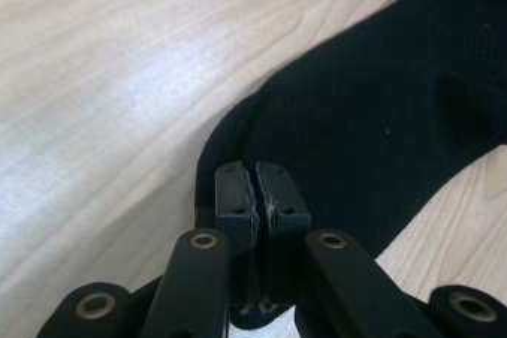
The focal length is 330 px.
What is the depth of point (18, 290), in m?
0.10
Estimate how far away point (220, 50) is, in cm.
14.1
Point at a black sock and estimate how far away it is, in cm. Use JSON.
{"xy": [400, 100], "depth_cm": 16.2}
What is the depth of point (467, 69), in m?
0.18
